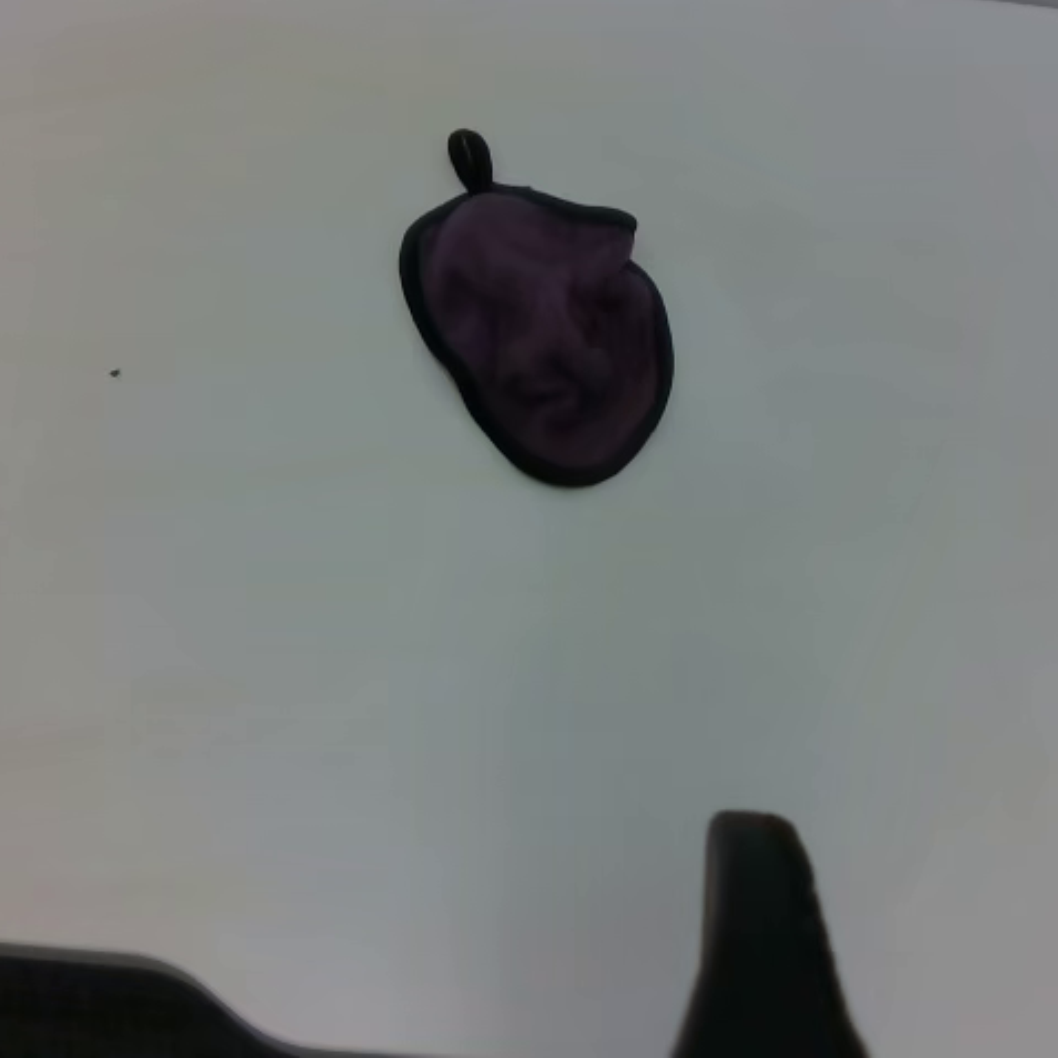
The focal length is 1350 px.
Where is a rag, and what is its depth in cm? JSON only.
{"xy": [551, 327], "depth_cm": 58.4}
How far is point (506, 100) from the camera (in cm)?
69.5
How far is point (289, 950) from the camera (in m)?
0.461
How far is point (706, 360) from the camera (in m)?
0.616
